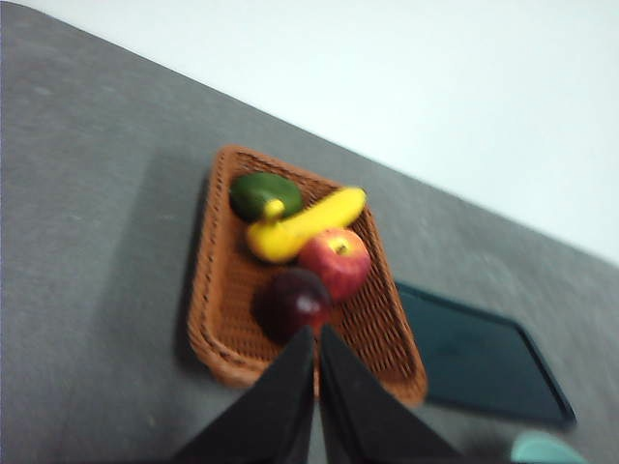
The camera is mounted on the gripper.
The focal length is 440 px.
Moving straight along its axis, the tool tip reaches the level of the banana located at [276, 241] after 26.4 cm.
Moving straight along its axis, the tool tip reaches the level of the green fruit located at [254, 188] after 34.0 cm.
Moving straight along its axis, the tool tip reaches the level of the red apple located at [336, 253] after 27.2 cm.
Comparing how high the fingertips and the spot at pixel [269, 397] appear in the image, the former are higher.
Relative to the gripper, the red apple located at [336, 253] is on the right.
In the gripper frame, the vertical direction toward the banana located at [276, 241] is down.
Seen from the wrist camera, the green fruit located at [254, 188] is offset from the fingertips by 6.6 cm to the left.
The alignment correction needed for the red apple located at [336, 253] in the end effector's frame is 1.7 cm to the right and 9.1 cm down.
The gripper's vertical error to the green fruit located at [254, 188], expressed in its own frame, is 4.7 cm down.
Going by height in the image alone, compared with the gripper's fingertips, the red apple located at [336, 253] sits higher.
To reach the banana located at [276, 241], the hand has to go left.
